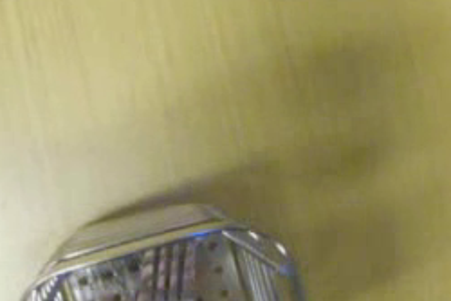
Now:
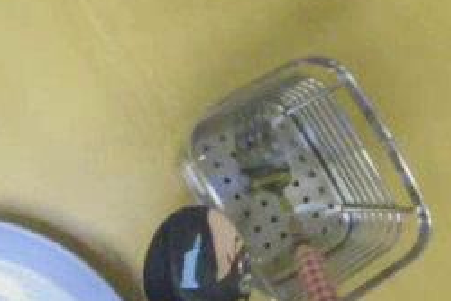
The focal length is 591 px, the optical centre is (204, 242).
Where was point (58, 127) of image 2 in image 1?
out of view
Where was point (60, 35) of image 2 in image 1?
out of view
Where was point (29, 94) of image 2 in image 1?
out of view
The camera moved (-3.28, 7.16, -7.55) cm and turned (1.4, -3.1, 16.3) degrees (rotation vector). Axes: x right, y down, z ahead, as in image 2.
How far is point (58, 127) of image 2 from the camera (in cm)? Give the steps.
Match in image 1: out of view, so can't triangulate
Depth ≈ 31.5 cm
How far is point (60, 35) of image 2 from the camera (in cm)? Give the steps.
Match in image 1: out of view, so can't triangulate
Depth ≈ 31.1 cm
